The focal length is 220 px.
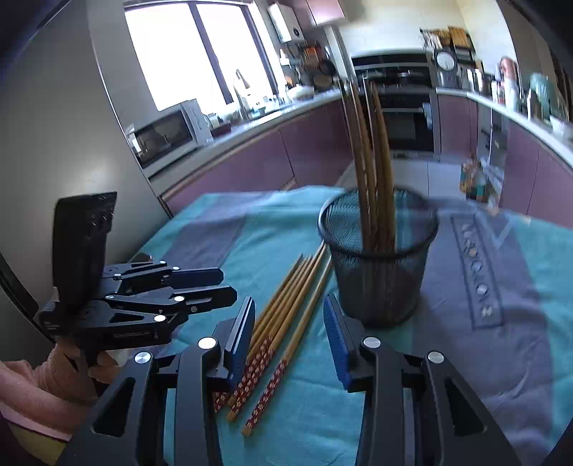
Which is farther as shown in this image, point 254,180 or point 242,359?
point 254,180

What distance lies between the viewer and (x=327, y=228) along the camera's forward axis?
0.520ft

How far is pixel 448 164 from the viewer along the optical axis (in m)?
1.710

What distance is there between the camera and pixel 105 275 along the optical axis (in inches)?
5.95

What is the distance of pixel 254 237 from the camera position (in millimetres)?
331

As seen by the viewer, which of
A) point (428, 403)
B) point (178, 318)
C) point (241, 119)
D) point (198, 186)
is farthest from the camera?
point (241, 119)

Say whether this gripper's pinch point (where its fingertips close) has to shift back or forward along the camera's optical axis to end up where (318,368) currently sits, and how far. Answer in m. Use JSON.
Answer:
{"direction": "forward", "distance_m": 0.036}

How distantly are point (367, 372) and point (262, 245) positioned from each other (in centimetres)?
26.0

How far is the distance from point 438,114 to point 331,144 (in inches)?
47.25

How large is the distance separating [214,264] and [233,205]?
0.186 m

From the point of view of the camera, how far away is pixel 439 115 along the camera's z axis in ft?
4.760

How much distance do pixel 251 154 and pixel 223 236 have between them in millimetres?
700

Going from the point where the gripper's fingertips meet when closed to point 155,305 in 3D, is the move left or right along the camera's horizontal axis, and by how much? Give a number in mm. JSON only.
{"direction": "left", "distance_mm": 93}

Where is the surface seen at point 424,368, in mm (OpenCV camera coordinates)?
(50, 44, 59)

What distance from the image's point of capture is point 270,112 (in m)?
1.512

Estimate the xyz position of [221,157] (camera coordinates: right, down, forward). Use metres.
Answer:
(-0.266, -0.360, 0.800)

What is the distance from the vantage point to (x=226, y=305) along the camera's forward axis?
0.555 feet

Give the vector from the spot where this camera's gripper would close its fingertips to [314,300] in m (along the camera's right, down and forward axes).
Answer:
(0.025, 0.017, 0.086)

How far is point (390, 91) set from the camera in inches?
62.24

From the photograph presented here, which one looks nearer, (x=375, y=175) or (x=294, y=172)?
(x=375, y=175)

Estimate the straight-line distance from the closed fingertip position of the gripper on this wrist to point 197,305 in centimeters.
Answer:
7.2

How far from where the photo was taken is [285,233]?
12.48 inches

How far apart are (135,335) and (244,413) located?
0.113m

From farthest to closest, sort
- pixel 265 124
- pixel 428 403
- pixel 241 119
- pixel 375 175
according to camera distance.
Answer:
pixel 241 119
pixel 265 124
pixel 375 175
pixel 428 403

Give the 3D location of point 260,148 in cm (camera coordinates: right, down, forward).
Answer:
(-13.1, -47.4, 97.2)

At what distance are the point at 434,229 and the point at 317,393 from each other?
150 mm

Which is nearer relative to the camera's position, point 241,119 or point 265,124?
point 265,124
